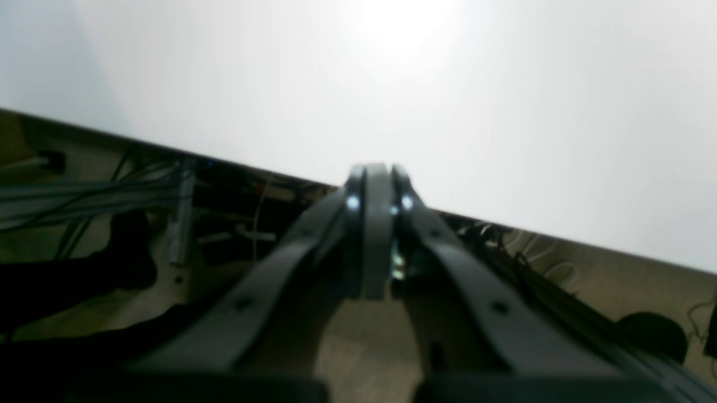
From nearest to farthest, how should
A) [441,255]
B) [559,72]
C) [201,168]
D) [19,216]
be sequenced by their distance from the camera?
1. [441,255]
2. [559,72]
3. [19,216]
4. [201,168]

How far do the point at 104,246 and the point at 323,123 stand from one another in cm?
106.0

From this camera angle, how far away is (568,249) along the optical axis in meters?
0.851

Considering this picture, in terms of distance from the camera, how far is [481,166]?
0.158 meters

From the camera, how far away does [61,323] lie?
3.316ft

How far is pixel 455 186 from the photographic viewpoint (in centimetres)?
16.0

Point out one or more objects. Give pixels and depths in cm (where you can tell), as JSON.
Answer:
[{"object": "table", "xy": [461, 75], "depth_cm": 15.6}, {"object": "cable clutter", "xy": [104, 194]}]

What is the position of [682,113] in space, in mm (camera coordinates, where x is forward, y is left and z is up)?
(145, -154, 42)

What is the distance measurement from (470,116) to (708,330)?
1195 millimetres

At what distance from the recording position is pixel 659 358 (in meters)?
0.277

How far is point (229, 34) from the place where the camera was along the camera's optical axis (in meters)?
0.167

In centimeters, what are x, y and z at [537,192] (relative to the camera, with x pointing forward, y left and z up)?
(15.6, -8.8, 0.4)

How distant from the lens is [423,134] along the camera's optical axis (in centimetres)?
16.0

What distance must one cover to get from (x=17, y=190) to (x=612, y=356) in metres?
0.810

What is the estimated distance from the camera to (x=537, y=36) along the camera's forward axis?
15.0cm

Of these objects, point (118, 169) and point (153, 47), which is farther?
point (118, 169)

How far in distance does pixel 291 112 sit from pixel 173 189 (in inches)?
30.88

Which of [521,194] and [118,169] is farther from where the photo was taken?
[118,169]
